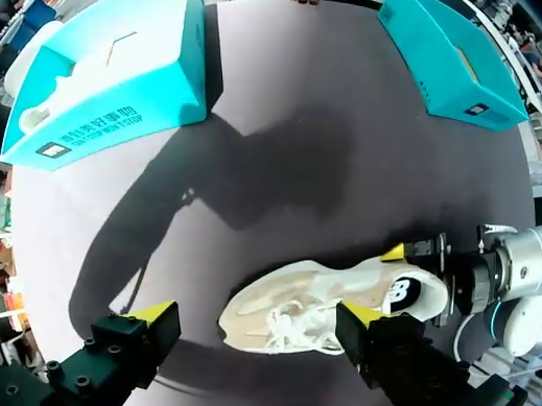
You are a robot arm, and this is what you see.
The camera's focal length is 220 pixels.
Question: What is the distance between the point at [195, 144] and the point at [212, 303], measured point to point? (Unit: mm) Answer in JSON.
Answer: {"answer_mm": 228}

Question: in the picture how much farther away the point at [295, 93] is than the point at [390, 284]
(Unit: mm) Answer in JSON.
Answer: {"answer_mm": 112}

Question: What's the range from the camera to the point at [354, 236]? (Unit: mm) Answer in JSON.
Answer: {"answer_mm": 298}

Question: I'm wondering how far the point at [123, 132] is from the point at [354, 236]. (Unit: mm) Answer in JSON.
Answer: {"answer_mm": 370}

Question: is the point at [195, 144] closer than 100 mm to the camera
Answer in JSON.
Answer: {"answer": false}

Question: how far away is the point at [123, 132] from the camera in this shot
(Unit: mm) Answer in JSON.
Answer: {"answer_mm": 261}

